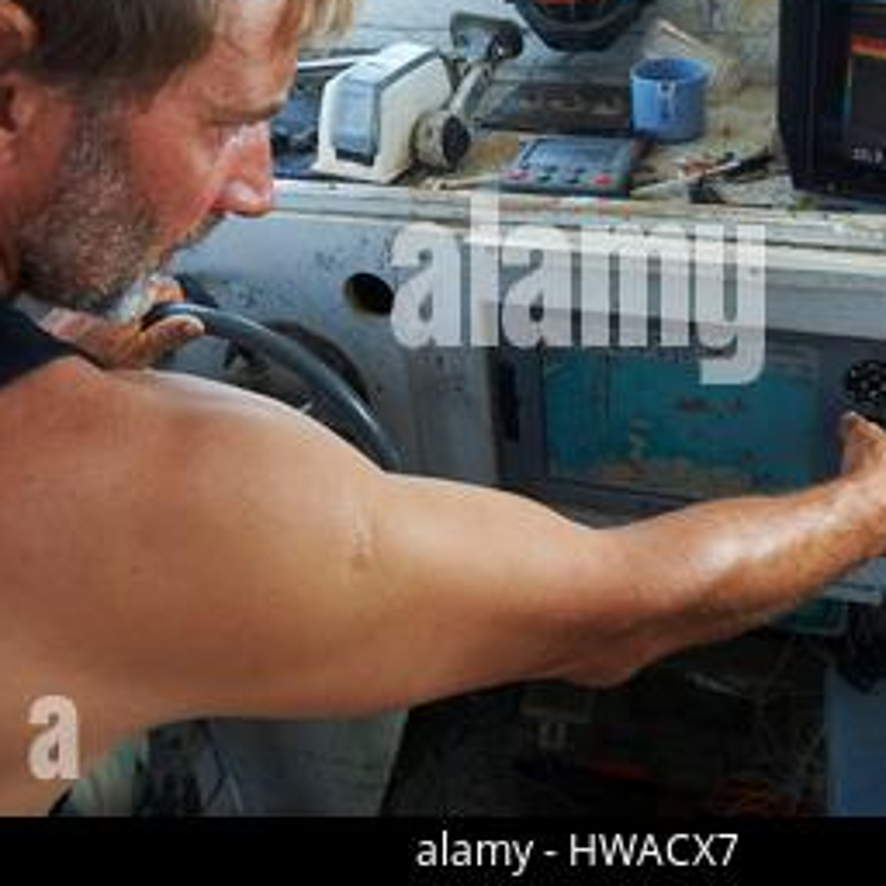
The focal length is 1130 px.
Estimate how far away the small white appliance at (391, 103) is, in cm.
123.4
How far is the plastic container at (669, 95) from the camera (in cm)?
132.2
